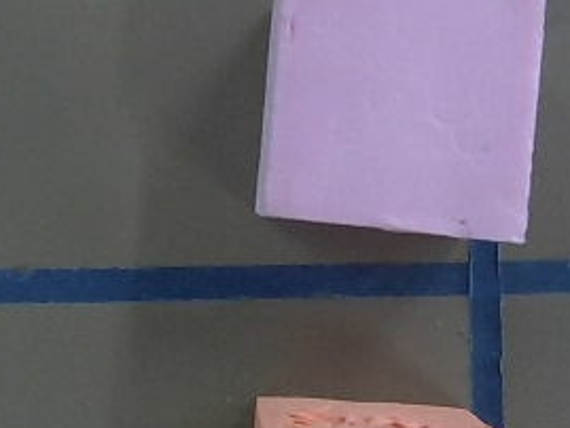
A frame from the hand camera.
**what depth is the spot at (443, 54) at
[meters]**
I'd estimate 0.216 m.

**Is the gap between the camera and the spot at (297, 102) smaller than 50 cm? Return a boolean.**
true

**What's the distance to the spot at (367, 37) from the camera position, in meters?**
Looks like 0.214 m.

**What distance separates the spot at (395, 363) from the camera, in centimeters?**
Looks like 27.7 cm.

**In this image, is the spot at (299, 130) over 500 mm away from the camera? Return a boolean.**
false

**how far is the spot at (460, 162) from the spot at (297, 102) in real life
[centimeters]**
Roughly 3.8 cm in a straight line.

